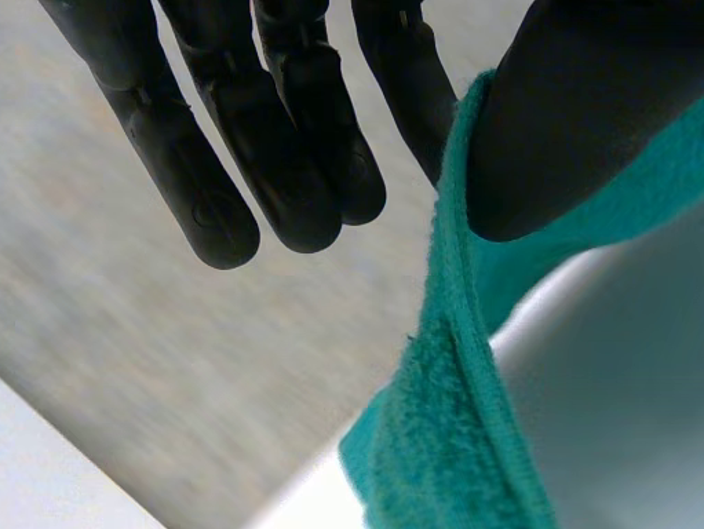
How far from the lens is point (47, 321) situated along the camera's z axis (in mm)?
584

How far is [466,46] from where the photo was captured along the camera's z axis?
2.081 feet

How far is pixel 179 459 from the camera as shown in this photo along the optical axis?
613mm

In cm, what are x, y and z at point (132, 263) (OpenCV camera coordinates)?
(-23.7, -0.1, 59.3)

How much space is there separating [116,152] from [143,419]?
0.962 feet

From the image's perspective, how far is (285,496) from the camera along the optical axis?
60.8 cm

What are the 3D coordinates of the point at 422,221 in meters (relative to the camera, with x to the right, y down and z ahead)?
(0.083, -0.052, 0.638)

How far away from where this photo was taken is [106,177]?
1.913 ft

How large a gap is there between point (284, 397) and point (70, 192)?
1.055 ft

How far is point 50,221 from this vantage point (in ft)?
1.897

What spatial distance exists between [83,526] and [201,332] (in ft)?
0.694

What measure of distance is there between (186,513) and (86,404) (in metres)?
0.166

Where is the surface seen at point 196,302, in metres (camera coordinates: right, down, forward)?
(-0.172, 0.042, 0.605)

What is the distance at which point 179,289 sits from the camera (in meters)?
0.601

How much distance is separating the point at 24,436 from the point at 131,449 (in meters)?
0.107

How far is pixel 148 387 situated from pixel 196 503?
0.473ft

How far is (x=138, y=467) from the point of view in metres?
0.607

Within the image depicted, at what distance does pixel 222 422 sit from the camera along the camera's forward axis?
61.7 centimetres
